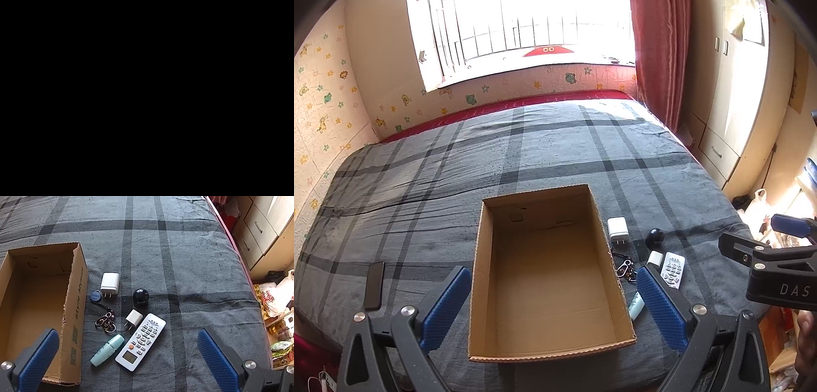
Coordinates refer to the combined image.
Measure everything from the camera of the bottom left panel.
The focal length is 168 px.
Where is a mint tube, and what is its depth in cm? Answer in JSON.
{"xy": [108, 349], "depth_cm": 32.7}
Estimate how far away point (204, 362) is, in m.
0.316
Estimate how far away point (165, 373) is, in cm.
31.0
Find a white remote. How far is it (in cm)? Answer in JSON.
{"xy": [141, 345], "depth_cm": 33.7}
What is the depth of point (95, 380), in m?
0.303
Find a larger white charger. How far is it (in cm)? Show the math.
Location: (109, 282)
Opposite edges: (108, 295), (110, 272)
Span in pixels = √((110 − 108)² + (295 − 272)²) = 23 px
True span ≈ 5.8 cm
Depth = focal length × true span / span in pixels = 168 × 5.8 / 23 = 42.4 cm
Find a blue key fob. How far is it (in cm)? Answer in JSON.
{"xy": [96, 296], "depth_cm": 41.3}
